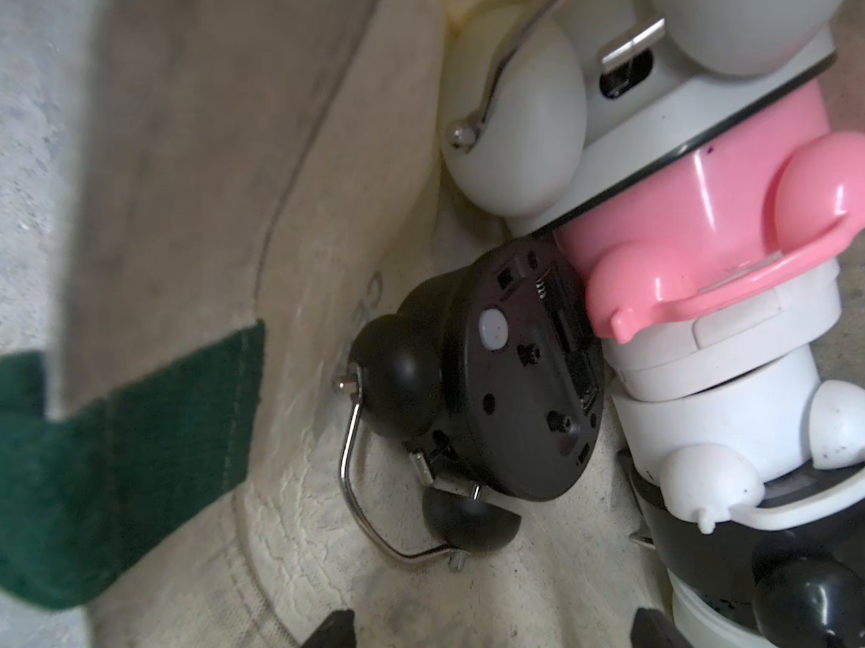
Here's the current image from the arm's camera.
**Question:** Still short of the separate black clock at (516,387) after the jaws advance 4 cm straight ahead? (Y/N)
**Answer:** Y

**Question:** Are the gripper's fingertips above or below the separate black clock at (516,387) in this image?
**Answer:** below

